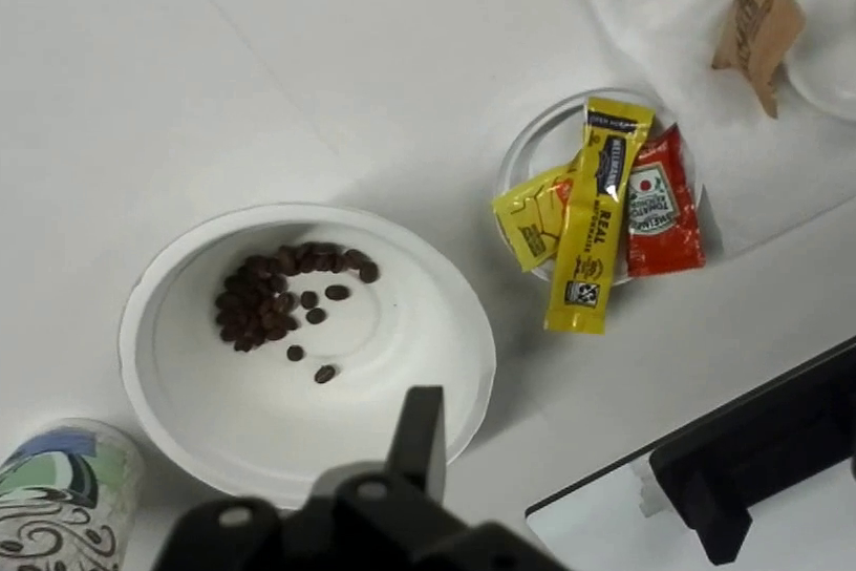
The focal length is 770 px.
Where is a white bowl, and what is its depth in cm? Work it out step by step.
Location: (253, 419)
Opposite edges: (130, 401), (475, 295)
Span in the image = √((475 − 130)² + (401 − 295)²) = 361 px
Real span ≈ 15.2 cm
Distance from the camera = focal length × real span ÷ span in the image = 770 × 15.2 ÷ 361 = 32.4 cm
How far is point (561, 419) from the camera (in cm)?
42.1
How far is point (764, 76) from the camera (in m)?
0.300
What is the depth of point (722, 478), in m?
0.423
